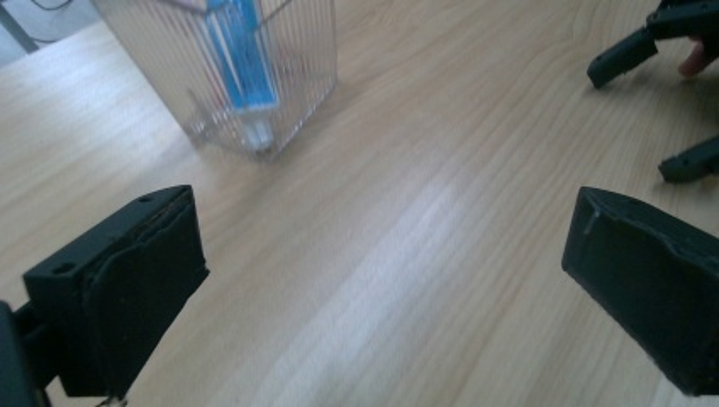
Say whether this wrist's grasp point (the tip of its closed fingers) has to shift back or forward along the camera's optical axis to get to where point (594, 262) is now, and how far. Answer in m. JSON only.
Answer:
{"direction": "back", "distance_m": 0.035}

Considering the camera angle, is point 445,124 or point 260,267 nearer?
point 260,267

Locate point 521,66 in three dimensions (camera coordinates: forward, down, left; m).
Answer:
(0.287, -0.107, -0.127)

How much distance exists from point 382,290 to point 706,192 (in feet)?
0.658

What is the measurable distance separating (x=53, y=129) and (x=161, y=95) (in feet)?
0.345

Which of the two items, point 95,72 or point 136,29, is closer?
point 136,29

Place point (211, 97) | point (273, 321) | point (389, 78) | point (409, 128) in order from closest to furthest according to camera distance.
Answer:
point (273, 321) < point (211, 97) < point (409, 128) < point (389, 78)

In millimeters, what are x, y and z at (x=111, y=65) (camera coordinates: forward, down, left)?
(318, -121, 217)

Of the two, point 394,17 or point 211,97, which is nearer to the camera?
point 211,97

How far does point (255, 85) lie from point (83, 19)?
5.784ft

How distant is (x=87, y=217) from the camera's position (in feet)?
0.748

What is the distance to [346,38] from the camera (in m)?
0.321

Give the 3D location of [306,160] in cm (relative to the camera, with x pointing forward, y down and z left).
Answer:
(24.5, -2.9, 3.6)

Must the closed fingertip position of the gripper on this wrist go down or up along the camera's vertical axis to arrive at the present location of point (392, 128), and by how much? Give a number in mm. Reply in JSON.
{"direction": "up", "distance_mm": 55}

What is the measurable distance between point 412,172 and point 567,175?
0.313ft

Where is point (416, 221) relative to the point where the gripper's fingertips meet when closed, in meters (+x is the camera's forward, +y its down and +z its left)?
(0.103, 0.008, -0.023)

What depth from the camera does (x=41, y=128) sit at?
0.278 meters

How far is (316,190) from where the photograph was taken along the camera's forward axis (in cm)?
23.1

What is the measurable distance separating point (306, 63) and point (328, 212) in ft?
0.316

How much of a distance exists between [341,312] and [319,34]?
0.562ft

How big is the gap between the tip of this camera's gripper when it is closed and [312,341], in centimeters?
10.0

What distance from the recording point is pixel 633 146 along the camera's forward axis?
0.237 metres

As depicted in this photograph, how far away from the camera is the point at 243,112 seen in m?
0.215

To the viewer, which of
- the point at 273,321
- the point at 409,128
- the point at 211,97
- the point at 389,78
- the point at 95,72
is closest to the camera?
the point at 273,321

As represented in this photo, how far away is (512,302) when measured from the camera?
0.608 feet

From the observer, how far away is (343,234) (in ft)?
0.696

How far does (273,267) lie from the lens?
0.666 ft
